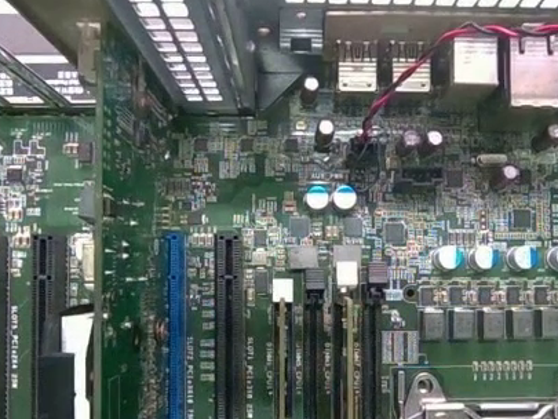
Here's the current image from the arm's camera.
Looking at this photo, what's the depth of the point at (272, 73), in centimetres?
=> 19.6 centimetres.
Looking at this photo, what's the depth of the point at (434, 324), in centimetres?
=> 18.0 centimetres.
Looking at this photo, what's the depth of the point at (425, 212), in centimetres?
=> 19.2 centimetres.
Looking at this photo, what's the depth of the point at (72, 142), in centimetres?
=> 20.0 centimetres.
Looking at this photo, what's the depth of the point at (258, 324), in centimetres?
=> 18.8 centimetres.
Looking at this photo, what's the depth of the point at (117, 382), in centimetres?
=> 12.9 centimetres.
